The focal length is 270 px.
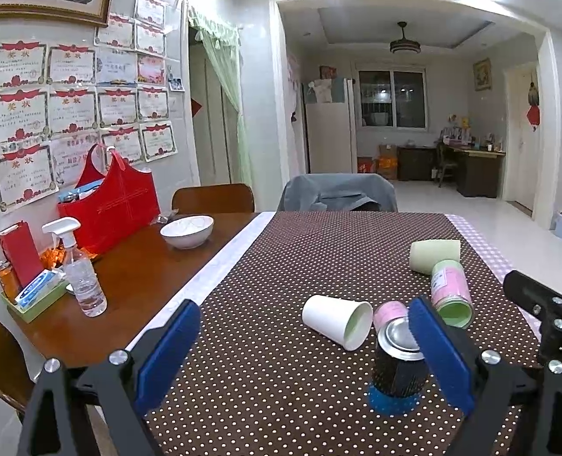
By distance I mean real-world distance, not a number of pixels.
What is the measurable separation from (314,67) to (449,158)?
9.074ft

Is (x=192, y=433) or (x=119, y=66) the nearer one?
(x=192, y=433)

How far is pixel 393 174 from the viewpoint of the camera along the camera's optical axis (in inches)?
177.31

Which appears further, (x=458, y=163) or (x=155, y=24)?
(x=458, y=163)

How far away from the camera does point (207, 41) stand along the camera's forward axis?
1616 mm

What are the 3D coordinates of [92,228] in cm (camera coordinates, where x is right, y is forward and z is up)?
(-64.4, 74.5, -0.1)

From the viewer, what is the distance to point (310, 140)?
152.80 inches

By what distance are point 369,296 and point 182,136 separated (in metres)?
1.520

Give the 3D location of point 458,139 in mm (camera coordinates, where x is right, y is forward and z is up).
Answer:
(3180, 3862, 1618)

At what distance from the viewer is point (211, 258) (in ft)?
2.238

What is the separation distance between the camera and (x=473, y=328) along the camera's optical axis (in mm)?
324

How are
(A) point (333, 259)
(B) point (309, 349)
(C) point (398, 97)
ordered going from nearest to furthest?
(B) point (309, 349) → (A) point (333, 259) → (C) point (398, 97)

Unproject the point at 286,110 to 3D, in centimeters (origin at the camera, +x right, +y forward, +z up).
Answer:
(4.0, 250.3, 118.4)

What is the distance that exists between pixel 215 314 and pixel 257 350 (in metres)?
0.126

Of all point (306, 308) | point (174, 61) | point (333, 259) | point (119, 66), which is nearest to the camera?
point (306, 308)

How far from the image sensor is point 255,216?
0.969m

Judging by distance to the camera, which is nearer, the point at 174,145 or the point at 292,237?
the point at 292,237

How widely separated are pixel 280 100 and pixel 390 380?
252.5 centimetres

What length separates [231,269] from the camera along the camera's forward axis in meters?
0.615

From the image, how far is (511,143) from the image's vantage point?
2558mm

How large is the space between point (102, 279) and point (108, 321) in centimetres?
22.4

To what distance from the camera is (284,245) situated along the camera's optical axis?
711 mm

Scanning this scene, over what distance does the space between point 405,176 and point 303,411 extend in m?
4.766
